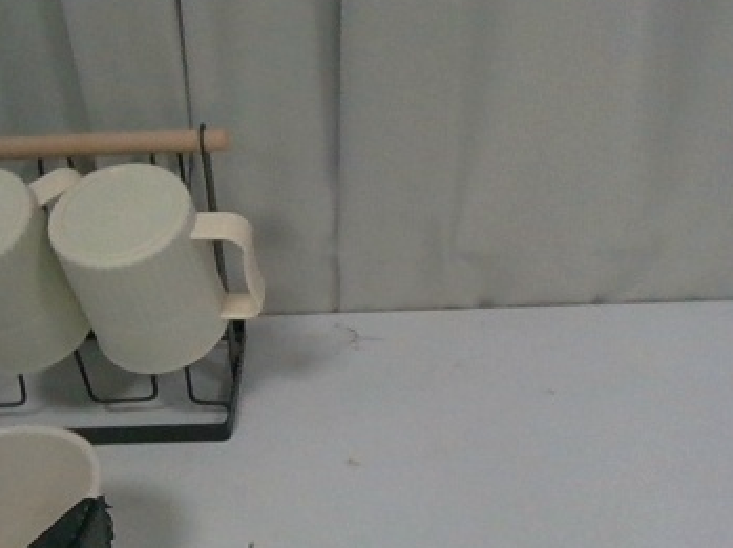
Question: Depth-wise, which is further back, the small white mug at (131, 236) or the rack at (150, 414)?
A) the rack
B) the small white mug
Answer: A) the rack

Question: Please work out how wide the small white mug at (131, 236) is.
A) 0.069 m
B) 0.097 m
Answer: B) 0.097 m

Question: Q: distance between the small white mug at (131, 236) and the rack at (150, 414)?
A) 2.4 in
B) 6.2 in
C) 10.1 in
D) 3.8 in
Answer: B) 6.2 in

